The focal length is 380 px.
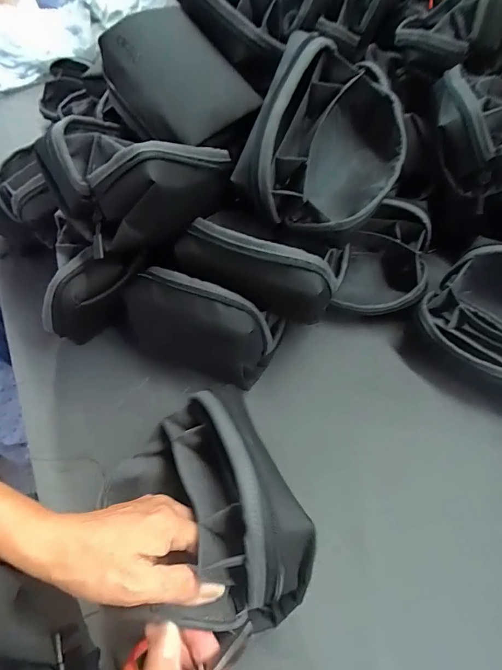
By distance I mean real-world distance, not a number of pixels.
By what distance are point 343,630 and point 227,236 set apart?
1.510 feet

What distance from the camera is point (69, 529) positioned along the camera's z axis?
9.15 inches

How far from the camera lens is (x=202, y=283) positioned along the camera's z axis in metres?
0.381

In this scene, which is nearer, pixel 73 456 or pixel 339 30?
pixel 73 456

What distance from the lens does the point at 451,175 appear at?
469mm

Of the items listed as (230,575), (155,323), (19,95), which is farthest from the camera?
(19,95)

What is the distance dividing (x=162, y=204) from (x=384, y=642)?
527mm

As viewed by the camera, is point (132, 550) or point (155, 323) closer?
point (132, 550)

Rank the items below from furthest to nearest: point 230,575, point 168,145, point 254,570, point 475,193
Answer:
point 475,193, point 168,145, point 230,575, point 254,570

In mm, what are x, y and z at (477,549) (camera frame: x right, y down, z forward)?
(275, 259, 459)

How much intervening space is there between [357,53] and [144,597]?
65.4cm

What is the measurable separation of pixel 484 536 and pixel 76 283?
0.557 meters

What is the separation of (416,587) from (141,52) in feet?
2.227

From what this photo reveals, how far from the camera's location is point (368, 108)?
390 millimetres

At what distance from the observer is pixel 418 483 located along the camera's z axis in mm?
495

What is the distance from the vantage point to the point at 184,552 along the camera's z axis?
0.250 metres

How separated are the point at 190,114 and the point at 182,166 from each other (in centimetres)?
22.0

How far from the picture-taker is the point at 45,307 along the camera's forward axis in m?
0.404

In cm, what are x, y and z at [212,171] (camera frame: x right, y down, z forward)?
(-3.7, -15.6, 36.0)

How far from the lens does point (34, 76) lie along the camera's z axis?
1.293 m

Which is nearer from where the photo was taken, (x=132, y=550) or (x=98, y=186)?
(x=132, y=550)

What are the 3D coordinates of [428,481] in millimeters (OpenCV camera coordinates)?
(232, 191, 493)

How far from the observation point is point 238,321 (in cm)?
36.7
